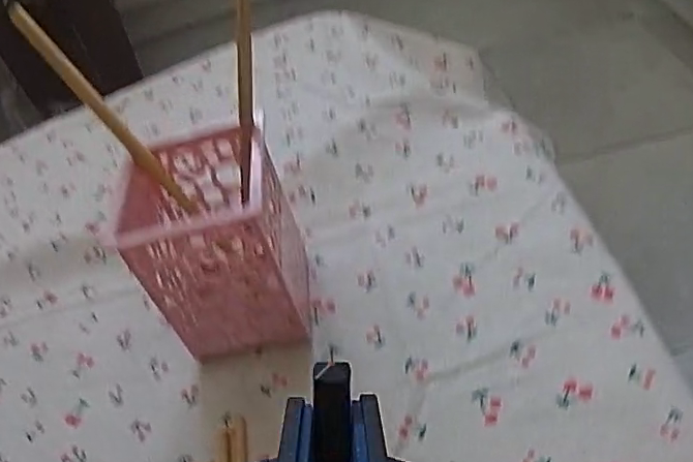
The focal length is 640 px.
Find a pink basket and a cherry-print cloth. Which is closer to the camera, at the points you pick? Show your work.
Pink basket: at (226, 273), depth ≈ 29.6 cm
Cherry-print cloth: at (53, 412), depth ≈ 34.9 cm
Depths: 29.6 < 34.9
Closer to the camera: pink basket
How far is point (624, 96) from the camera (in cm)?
80.8
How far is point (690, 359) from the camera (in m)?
0.541
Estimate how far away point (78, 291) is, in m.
0.412
